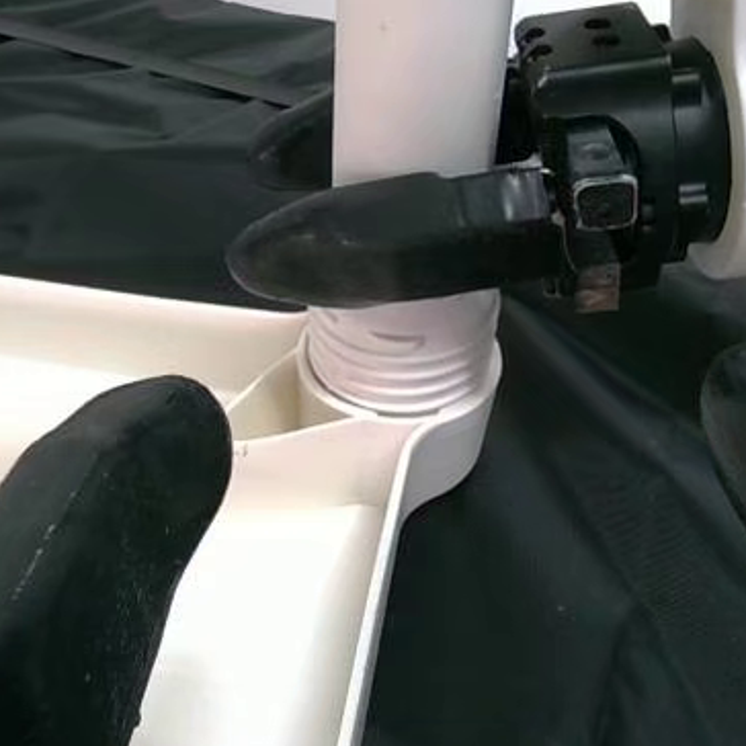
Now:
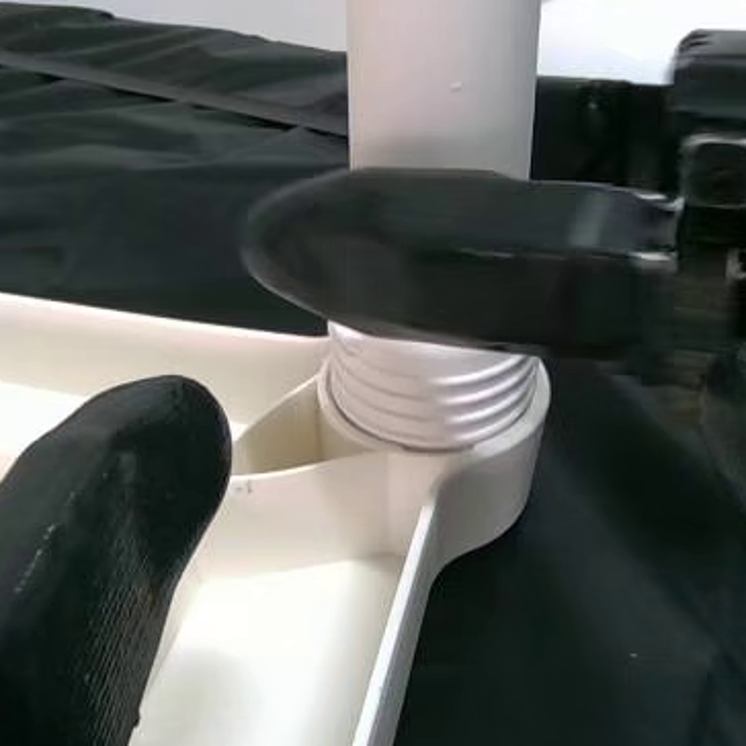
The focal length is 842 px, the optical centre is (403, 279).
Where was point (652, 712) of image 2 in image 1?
[577, 658]
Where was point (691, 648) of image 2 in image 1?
[611, 603]
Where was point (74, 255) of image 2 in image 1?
[42, 231]
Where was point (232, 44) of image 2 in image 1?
[185, 4]
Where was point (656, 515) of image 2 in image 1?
[586, 487]
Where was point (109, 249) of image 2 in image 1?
[77, 226]
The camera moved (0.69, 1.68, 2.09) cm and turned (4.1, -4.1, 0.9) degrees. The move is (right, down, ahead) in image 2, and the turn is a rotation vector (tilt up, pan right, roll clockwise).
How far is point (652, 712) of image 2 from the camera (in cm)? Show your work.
In image 1: (577, 658)
Lens distortion: small
With the camera's turn undone = (577, 658) rotated by (-4.1, 4.1, -0.9) degrees = (655, 737)
Disparity in y = 737 - 712 = 25 px
Pixels from centre = 737 - 279 = 458 px
Depth = (focal length * move down - pixels from centre * move ahead) / disparity = (842 * 1.68 - 458 * 2.09) / 25 = (1414.56 - 957.22) / 25 = 457.34 / 25 = 18.3 cm
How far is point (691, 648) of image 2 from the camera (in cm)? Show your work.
In image 1: (611, 603)
Lens distortion: small
With the camera's turn undone = (611, 603) rotated by (-4.1, 4.1, -0.9) degrees = (690, 678)
Disparity in y = 678 - 648 = 30 px
Pixels from centre = 678 - 279 = 399 px
Depth = (focal length * move down - pixels from centre * move ahead) / disparity = (842 * 1.68 - 399 * 2.09) / 30 = (1414.56 - 833.91) / 30 = 580.65 / 30 = 19.4 cm
